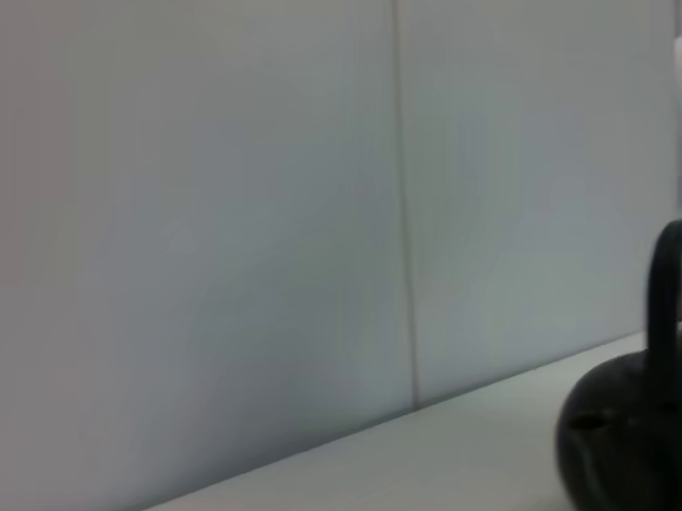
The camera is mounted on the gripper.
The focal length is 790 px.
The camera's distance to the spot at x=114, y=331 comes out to 44.6 cm.
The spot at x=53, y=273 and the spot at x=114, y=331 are 4.9 cm apart.
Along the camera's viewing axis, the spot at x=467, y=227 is 63.7 cm out.
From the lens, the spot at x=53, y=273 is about 42.2 cm away.
